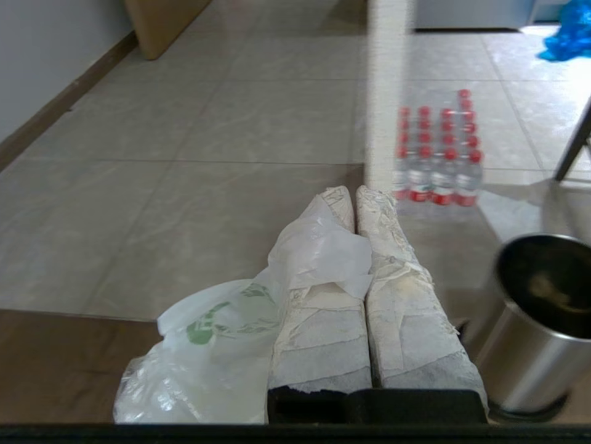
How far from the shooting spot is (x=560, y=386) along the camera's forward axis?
2.049ft

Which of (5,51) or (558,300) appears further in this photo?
(5,51)

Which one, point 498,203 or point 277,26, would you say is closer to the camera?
point 498,203

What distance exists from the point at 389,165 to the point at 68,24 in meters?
1.762

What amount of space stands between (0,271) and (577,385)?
1.410m

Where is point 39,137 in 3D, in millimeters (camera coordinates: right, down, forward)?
(-990, -327, 1590)

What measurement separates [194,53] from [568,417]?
209.3cm

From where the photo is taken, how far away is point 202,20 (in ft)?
7.971

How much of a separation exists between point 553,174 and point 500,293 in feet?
2.733

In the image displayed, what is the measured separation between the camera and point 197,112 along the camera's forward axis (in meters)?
1.623

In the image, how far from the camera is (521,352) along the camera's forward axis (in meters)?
0.591

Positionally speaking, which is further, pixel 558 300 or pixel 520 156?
pixel 520 156

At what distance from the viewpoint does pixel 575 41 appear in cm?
174.0

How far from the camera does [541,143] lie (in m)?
1.320

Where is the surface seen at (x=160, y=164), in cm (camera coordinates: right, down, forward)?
(-46.2, -19.6, 139.1)

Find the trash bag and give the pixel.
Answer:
(211, 351)

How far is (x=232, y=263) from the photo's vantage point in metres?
1.051

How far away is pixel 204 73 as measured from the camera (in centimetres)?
188.5
